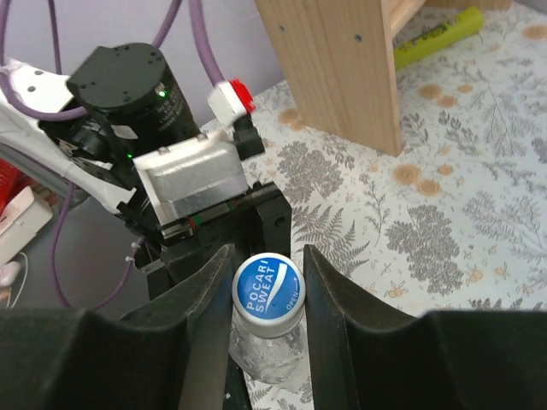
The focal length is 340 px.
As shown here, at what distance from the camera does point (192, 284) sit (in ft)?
0.315

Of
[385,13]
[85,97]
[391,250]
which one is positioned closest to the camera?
[85,97]

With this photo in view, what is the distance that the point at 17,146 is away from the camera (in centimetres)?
40.7

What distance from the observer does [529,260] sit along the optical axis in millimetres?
394

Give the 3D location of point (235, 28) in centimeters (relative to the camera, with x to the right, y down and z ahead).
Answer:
(-7.8, -36.4, 67.4)

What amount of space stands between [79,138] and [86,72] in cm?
8.6

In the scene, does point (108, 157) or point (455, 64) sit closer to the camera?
point (108, 157)

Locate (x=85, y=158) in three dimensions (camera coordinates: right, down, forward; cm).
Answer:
(-16.1, -4.3, 28.6)

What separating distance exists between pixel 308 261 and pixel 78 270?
69.4 cm

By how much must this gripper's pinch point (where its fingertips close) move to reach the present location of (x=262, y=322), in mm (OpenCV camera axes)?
(-2, 19, -36)

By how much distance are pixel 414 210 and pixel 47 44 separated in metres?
0.679

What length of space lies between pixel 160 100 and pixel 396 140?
1.304 ft

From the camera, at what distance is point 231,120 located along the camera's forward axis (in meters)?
0.168

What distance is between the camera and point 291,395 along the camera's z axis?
41.2 cm

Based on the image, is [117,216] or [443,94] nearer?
[117,216]

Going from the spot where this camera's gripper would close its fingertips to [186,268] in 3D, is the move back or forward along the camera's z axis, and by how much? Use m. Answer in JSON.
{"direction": "forward", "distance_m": 0.047}

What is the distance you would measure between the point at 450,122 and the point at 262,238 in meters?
0.458

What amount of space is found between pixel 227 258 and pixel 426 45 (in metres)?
0.660

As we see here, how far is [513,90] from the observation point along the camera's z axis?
526 mm

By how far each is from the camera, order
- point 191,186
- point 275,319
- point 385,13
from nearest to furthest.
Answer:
1. point 275,319
2. point 191,186
3. point 385,13

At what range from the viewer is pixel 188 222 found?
0.673 ft

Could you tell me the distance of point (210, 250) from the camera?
213 mm

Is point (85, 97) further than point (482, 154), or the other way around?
point (482, 154)

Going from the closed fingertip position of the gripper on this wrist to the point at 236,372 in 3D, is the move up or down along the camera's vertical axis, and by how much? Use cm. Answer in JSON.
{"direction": "down", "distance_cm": 2.0}

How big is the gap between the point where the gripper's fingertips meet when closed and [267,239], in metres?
0.069

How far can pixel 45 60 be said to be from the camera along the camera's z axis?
0.601 meters

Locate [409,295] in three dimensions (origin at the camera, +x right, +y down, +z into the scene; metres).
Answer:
(0.172, 0.109, 0.423)
